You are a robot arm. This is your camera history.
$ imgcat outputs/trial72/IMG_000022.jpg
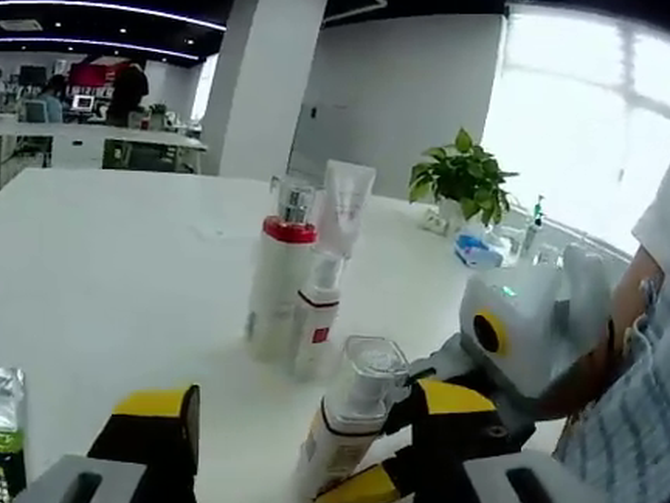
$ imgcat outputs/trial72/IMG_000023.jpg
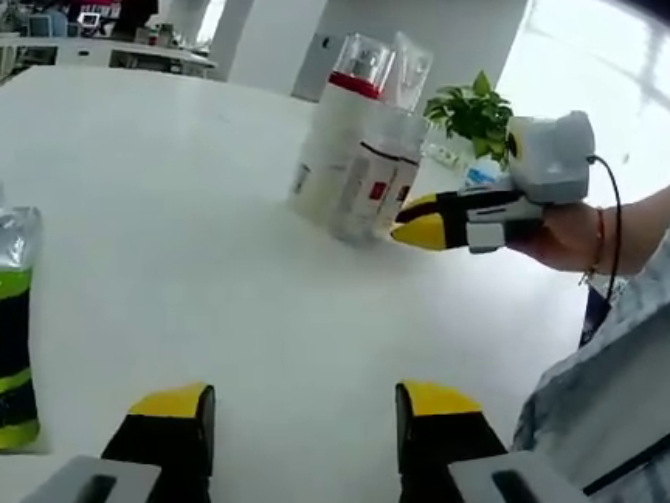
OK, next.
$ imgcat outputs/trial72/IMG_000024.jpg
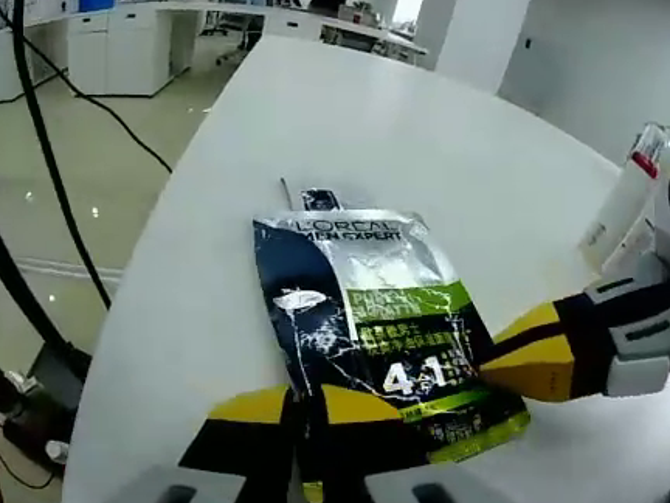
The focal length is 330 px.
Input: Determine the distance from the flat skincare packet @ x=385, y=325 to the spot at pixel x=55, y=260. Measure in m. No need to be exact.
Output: 1.26 meters
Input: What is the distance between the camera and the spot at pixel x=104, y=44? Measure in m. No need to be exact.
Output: 1.59 meters
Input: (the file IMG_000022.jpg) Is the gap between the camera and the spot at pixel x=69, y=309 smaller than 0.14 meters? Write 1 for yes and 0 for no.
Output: 0
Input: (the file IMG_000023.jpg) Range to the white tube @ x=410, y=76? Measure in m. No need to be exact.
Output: 0.27 meters
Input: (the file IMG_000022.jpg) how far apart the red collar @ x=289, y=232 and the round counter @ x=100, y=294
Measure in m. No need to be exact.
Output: 0.23 meters
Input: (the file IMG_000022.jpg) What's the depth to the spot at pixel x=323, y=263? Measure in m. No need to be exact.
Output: 0.25 meters
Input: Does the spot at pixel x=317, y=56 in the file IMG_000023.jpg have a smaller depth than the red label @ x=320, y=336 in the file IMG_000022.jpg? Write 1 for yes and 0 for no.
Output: 0
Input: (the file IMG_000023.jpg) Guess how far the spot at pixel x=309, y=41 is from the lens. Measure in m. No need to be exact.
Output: 2.43 meters
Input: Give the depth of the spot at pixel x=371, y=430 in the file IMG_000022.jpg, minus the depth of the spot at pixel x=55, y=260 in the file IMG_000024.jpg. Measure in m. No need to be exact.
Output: -0.73 meters
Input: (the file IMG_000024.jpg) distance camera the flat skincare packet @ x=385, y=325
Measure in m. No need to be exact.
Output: 0.14 meters
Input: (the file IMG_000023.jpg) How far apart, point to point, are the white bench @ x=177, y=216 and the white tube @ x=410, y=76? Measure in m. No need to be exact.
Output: 0.23 meters
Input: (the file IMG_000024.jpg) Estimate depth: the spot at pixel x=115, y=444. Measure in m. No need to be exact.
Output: 0.08 meters
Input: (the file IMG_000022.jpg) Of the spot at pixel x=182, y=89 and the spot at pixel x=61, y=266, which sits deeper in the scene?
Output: the spot at pixel x=182, y=89
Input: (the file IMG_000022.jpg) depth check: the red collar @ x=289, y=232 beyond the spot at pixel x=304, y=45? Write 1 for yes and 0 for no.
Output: 0
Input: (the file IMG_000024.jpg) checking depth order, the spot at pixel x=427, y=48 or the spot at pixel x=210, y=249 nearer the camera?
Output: the spot at pixel x=210, y=249
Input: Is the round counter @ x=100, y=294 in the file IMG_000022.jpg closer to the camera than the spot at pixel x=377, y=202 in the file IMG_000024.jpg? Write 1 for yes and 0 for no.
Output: 0
